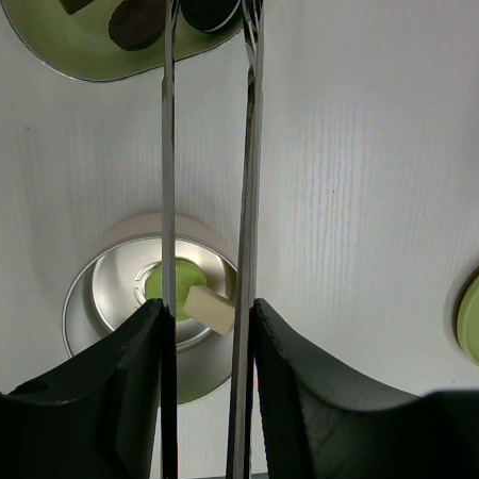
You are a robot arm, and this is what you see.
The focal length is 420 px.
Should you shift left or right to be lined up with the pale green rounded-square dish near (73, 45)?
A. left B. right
A.
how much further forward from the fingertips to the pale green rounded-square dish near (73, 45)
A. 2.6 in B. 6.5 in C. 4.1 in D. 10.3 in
B.
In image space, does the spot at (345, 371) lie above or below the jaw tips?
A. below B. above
A.
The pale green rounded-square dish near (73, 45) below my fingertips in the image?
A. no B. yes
A.
